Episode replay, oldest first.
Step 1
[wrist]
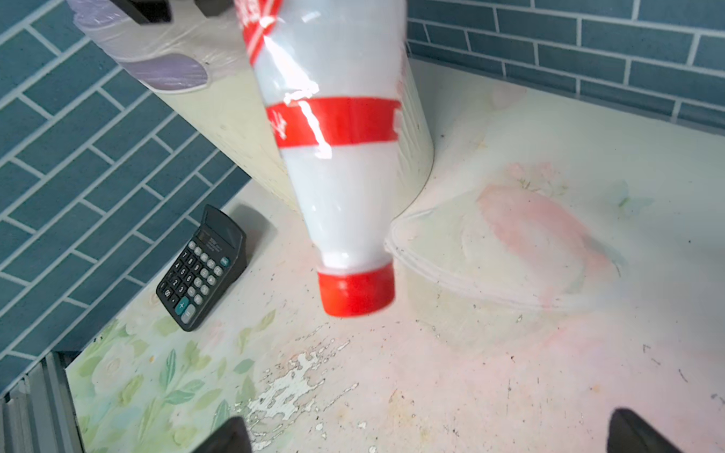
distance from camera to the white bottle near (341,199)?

126 millimetres

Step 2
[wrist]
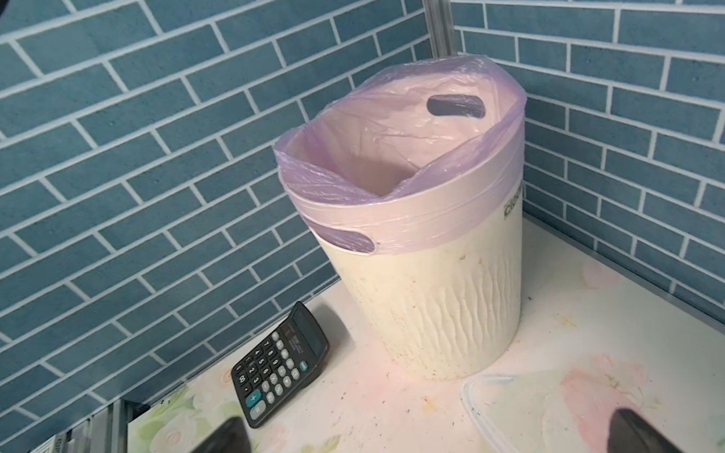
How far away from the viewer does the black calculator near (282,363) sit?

573 millimetres

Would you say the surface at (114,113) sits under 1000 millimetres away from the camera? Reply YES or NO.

YES

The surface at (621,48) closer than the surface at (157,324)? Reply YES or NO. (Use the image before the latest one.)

YES

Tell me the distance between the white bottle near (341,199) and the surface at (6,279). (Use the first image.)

654 millimetres

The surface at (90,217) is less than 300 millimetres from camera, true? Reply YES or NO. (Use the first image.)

NO

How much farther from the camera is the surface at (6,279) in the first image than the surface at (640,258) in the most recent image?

100 millimetres

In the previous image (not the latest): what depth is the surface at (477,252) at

401 millimetres

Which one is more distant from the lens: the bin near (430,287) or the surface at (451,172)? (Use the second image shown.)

the bin near (430,287)

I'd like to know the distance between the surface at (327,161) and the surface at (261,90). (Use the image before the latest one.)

32 millimetres

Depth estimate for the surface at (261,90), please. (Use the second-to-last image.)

129 millimetres

